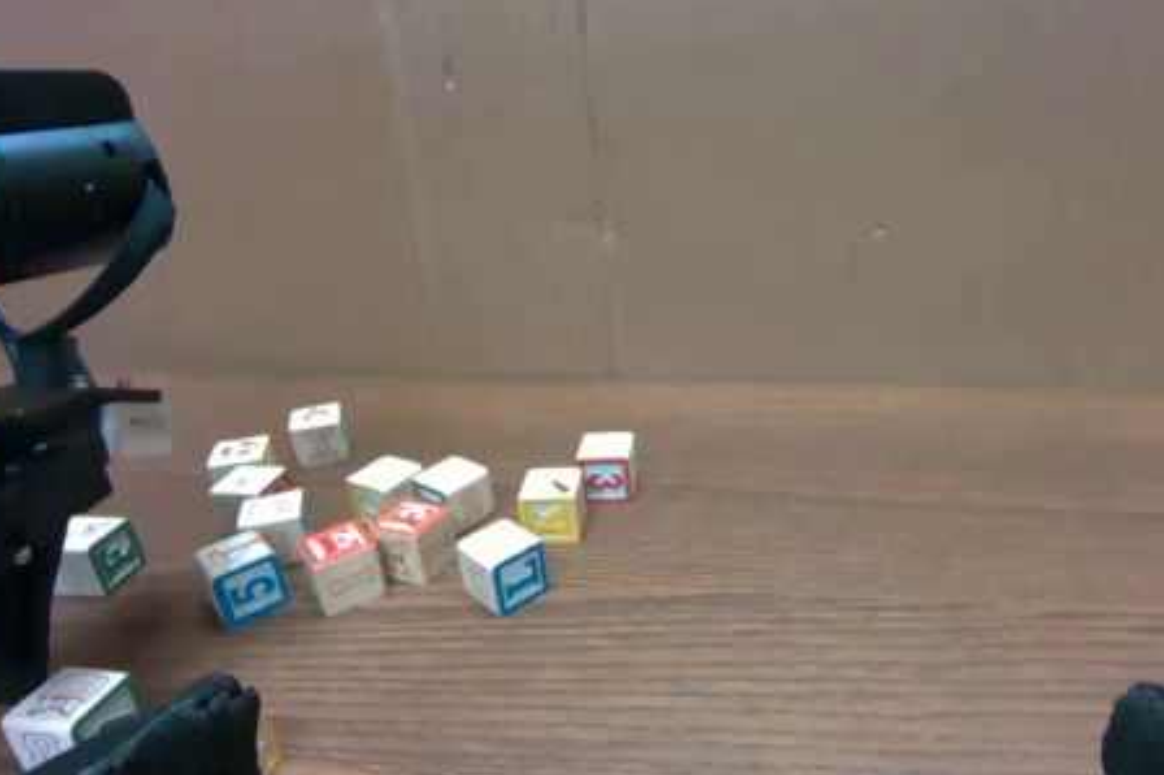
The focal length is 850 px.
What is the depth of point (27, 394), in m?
0.324
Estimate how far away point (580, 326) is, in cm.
63.9
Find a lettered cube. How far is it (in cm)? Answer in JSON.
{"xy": [240, 565], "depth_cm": 40.0}
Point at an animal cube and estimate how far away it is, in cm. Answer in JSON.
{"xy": [84, 695], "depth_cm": 32.3}
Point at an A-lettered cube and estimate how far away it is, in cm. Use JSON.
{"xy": [339, 550], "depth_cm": 40.4}
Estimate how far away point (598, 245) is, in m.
0.607
